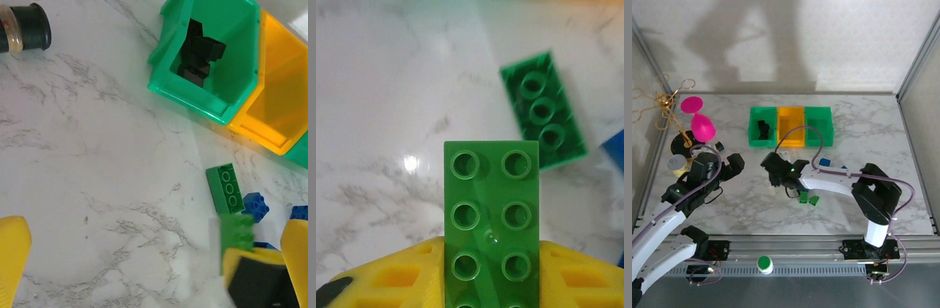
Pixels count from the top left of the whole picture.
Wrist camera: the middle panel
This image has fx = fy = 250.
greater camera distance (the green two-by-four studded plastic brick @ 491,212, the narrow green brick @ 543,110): The narrow green brick
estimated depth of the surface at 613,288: 5.7 cm
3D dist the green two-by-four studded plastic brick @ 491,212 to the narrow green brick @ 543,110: 8.2 cm
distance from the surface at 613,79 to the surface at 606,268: 12.8 cm
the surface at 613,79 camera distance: 15.2 cm
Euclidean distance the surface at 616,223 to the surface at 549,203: 4.1 cm
